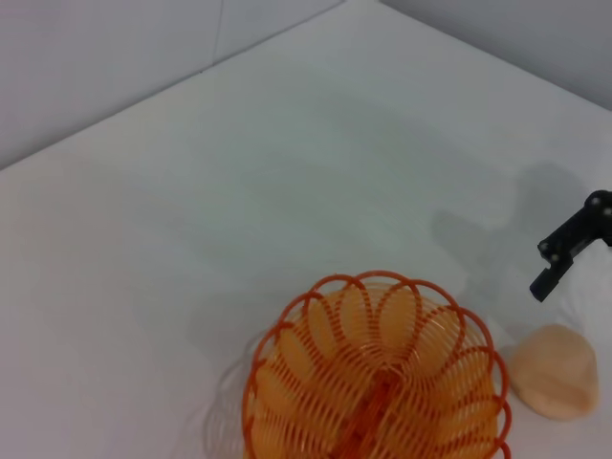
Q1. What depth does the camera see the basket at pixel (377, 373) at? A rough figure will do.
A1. 36 cm.

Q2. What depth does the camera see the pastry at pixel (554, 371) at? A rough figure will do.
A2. 38 cm.

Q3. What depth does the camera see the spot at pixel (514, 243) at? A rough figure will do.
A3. 51 cm.

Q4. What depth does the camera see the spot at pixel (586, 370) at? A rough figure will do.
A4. 38 cm.

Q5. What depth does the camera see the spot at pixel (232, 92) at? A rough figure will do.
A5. 56 cm.

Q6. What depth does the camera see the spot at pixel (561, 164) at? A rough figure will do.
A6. 62 cm.

